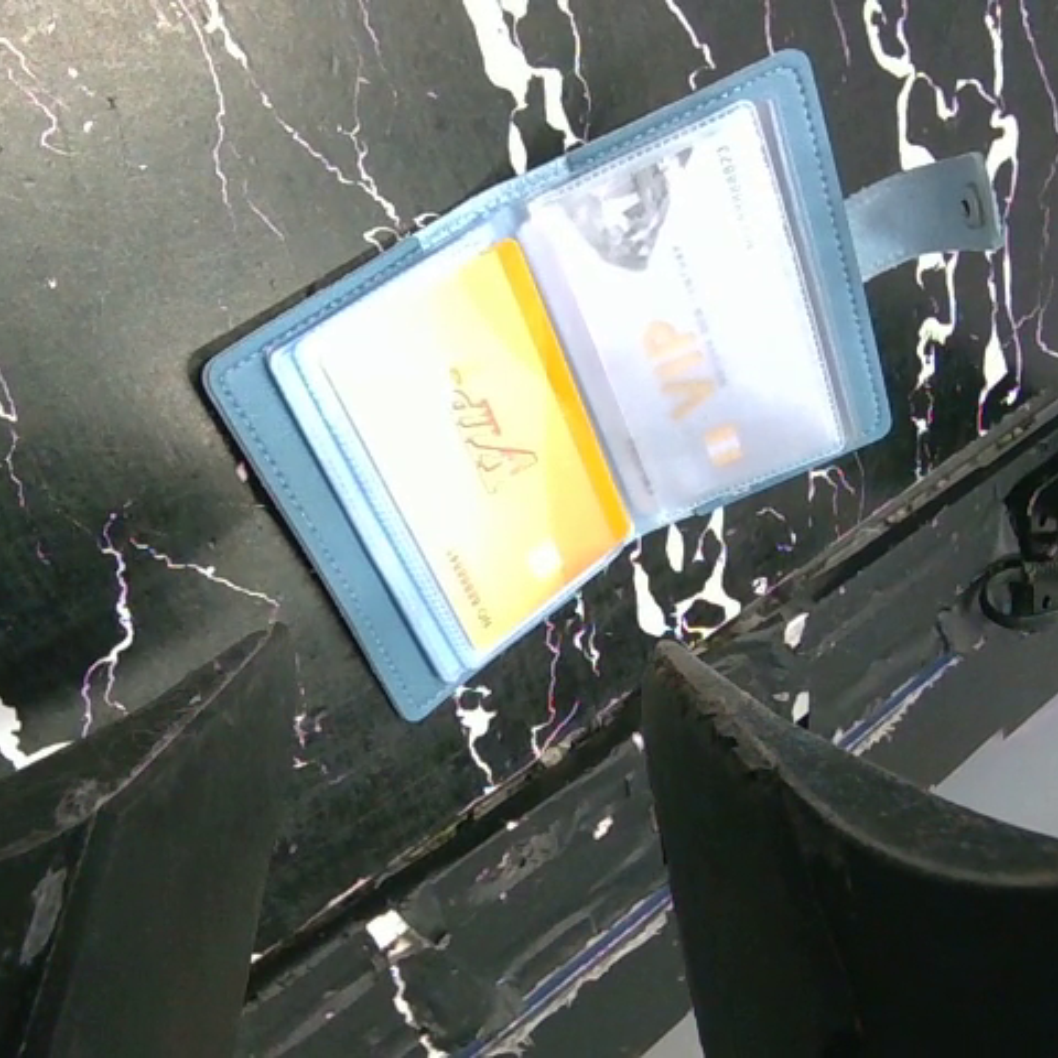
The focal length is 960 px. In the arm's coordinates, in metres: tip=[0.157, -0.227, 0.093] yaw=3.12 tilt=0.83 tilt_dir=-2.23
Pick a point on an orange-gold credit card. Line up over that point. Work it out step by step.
Orange-gold credit card: pixel (444, 369)
Where the gripper would land: (270, 545)
Gap right in the picture ≈ 0.037 m
Gap up in the picture ≈ 0.038 m
Picture right, in the arm's axes = (cos(yaw), sin(yaw)) = (cos(3.12), sin(3.12)) = (-1.000, 0.022)
Picture up, in the arm's axes = (-sin(yaw), cos(yaw)) = (-0.022, -1.000)
Move = gap right × picture right + gap up × picture up = 0.037 × (-1.000, 0.022) + 0.038 × (-0.022, -1.000) = (-0.038, -0.037) m
New position = tip + move = (0.157, -0.227) + (-0.038, -0.037) = (0.119, -0.264) m
Length of the move = √((-0.038)² + (-0.037)²) = 0.053 m
Already lined up (within 0.02 m)? 0.053 ≥ 0.02, so no
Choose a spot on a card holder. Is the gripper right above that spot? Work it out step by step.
Card holder: pixel (587, 362)
Where the gripper would land: (270, 545)
Gap right in the picture ≈ 0.076 m
Gap up in the picture ≈ 0.039 m
Picture right, in the arm's axes = (cos(yaw), sin(yaw)) = (cos(3.12), sin(3.12)) = (-1.000, 0.022)
Picture up, in the arm's axes = (-sin(yaw), cos(yaw)) = (-0.022, -1.000)
Move = gap right × picture right + gap up × picture up = 0.076 × (-1.000, 0.022) + 0.039 × (-0.022, -1.000) = (-0.077, -0.037) m
New position = tip + move = (0.157, -0.227) + (-0.077, -0.037) = (0.080, -0.264) m
Length of the move = √((-0.077)² + (-0.037)²) = 0.085 m
Lined up (within 0.02 m)? 0.085 ≥ 0.02, so no
